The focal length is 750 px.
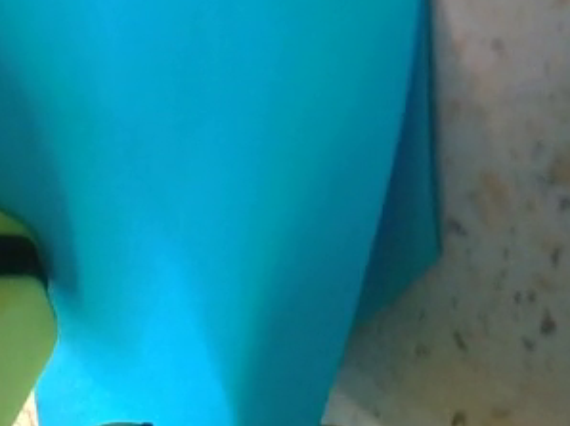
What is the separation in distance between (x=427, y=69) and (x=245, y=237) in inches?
1.38

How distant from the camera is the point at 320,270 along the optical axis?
0.096m

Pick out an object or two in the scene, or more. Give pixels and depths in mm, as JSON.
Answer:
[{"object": "sheet", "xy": [167, 0], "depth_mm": 93}]

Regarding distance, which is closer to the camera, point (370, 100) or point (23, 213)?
point (370, 100)

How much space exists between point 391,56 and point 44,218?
0.077 m

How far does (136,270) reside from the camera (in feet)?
0.389

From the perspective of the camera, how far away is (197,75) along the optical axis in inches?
3.75

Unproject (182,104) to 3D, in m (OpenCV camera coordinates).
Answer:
(-0.014, -0.015, 0.098)

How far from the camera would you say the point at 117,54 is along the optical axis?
10.3 centimetres

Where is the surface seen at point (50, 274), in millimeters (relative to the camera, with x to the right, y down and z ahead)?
(-44, 11, 136)

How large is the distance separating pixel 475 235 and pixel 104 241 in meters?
0.063

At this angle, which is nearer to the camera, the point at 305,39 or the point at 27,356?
the point at 305,39

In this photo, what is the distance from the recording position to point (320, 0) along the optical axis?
81 mm

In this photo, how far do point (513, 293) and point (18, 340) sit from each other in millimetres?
78

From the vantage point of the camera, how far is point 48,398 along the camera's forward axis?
154 millimetres

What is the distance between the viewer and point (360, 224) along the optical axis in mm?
89

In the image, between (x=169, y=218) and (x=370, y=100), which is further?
(x=169, y=218)

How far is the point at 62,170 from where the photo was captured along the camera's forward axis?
0.401ft
